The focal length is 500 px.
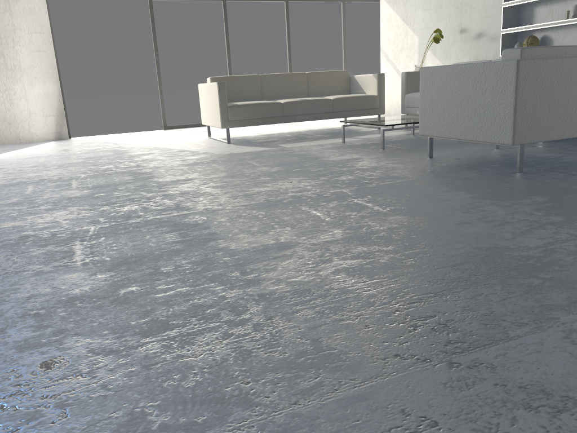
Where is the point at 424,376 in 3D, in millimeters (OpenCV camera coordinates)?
(252, 297, 929)

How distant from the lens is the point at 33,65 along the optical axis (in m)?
6.17

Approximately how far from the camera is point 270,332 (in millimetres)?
1126

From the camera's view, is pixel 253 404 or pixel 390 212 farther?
pixel 390 212

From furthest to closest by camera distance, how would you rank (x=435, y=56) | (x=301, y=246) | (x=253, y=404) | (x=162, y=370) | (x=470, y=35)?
(x=435, y=56), (x=470, y=35), (x=301, y=246), (x=162, y=370), (x=253, y=404)

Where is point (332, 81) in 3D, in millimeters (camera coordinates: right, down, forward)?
(518, -1579, 5846)

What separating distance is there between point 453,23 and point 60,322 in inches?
222

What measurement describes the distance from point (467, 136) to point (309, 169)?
0.97 meters

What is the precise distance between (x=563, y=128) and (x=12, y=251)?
276 cm

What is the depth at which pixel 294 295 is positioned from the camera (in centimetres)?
132

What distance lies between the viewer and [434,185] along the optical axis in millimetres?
2527

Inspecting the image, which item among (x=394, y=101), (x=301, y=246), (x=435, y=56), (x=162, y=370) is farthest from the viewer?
(x=394, y=101)

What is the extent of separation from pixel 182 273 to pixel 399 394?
835 mm

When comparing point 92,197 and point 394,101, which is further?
point 394,101

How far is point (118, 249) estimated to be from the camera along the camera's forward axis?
179cm

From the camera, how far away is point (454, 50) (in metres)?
5.72

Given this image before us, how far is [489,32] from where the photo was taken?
522cm

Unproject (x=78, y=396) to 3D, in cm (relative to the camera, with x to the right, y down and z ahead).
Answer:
(-39, 33, 93)

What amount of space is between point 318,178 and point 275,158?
0.93 meters

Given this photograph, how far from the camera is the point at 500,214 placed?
195cm

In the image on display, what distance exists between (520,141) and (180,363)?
229 centimetres

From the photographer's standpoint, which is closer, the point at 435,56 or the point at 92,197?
the point at 92,197

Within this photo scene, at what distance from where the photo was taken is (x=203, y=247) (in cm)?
176
